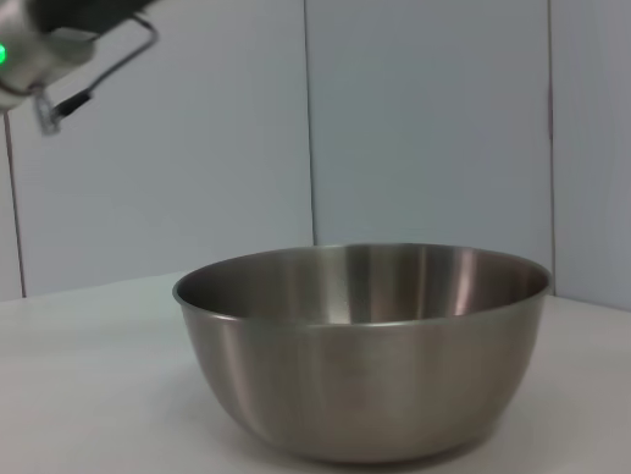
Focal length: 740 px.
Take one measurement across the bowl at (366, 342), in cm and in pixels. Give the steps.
Physical size ≈ 17.9 cm
Edges: (198, 358), (533, 349)
Size in the image = √((533 − 198)² + (358 − 349)²) = 335 px
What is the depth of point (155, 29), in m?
0.900
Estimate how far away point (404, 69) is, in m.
0.880
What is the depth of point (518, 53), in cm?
74.3
